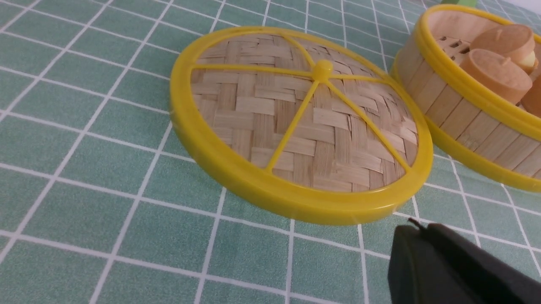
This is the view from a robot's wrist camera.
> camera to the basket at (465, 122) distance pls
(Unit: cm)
Approximately 33.0 centimetres.
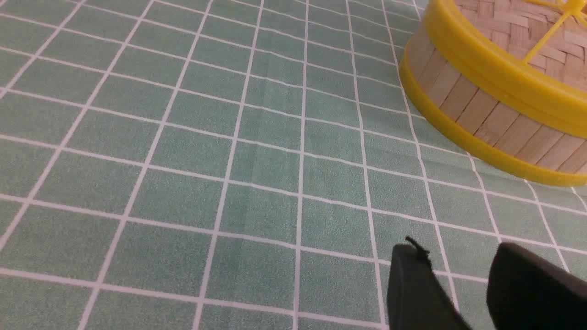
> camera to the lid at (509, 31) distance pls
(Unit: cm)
Approximately 32.9 centimetres.
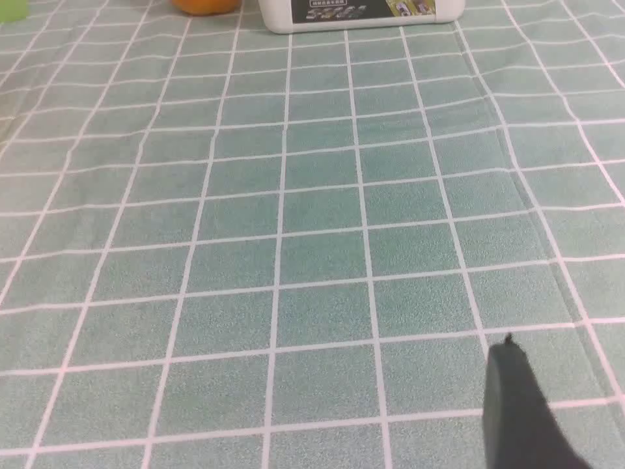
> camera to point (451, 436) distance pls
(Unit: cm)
Approximately 21.4 centimetres.
